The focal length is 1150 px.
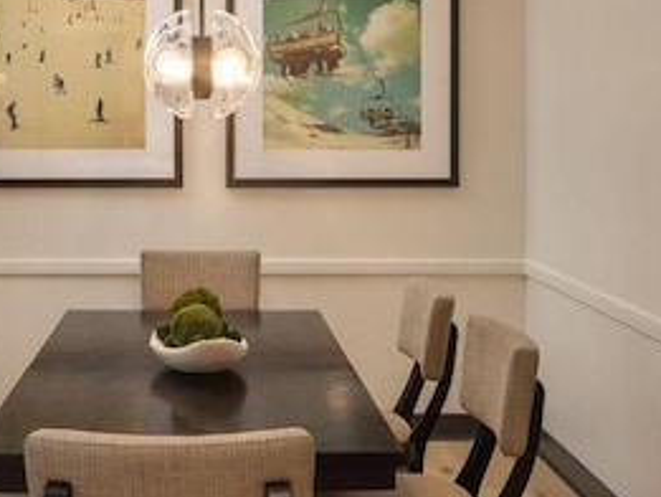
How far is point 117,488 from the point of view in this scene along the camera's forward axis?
5.78 ft

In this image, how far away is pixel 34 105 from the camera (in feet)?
15.7

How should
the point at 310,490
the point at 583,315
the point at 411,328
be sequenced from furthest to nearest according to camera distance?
the point at 583,315
the point at 411,328
the point at 310,490

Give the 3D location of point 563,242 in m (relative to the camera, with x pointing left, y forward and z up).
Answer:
(-0.90, 4.65, 0.03)

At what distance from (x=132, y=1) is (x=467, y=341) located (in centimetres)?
246

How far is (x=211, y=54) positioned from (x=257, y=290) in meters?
1.22

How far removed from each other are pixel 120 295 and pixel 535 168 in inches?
73.3

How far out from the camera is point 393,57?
501 centimetres

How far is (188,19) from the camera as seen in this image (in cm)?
326

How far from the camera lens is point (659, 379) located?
3.70 m

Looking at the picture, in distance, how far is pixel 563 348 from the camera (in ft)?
15.5

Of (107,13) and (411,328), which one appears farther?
(107,13)

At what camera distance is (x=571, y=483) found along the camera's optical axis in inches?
182

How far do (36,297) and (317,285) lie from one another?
1.23 metres

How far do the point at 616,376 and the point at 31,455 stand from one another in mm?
2730

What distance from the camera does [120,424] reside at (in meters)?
2.40

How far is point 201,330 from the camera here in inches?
113

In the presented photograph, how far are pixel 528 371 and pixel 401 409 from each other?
1152 mm

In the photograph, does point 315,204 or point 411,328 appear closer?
point 411,328

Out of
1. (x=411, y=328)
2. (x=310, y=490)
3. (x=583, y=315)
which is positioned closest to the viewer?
(x=310, y=490)

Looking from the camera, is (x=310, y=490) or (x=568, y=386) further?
(x=568, y=386)

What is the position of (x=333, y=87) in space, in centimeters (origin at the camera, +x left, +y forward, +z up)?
(-1, 498, 70)

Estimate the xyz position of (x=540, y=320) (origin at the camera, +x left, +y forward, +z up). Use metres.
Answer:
(-0.88, 5.01, -0.30)
